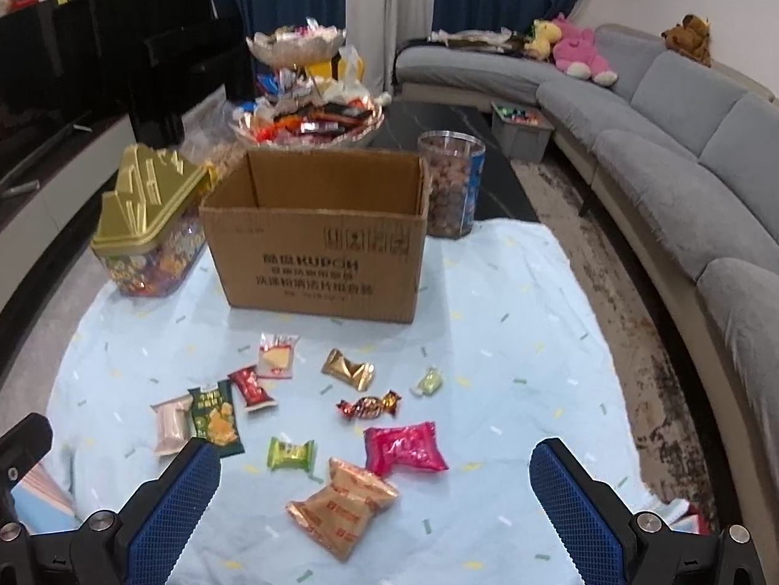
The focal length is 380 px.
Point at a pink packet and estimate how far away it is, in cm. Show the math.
Pixel: (405, 447)
Opposite edges: (365, 454), (438, 446)
Apparent size = √((438 - 365)² + (454 - 446)²) = 73 px
Actual size ≈ 6.7 cm
Depth = focal length × actual size / apparent size = 380 × 6.7 / 73 = 34.9 cm
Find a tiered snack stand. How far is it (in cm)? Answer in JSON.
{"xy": [310, 122], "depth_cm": 59.2}
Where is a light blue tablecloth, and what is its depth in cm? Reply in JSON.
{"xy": [524, 335], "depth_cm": 44.1}
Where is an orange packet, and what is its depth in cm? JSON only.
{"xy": [343, 508], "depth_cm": 28.2}
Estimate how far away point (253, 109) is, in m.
0.784
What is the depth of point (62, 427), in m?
0.340
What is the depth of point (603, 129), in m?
1.085
